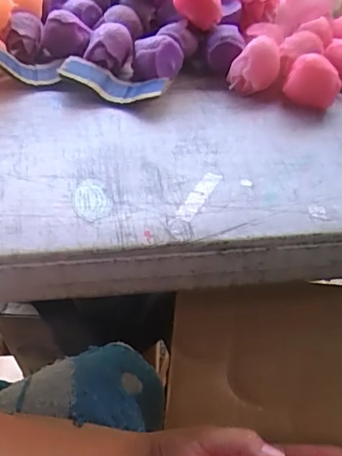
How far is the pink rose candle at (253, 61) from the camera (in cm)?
40.5
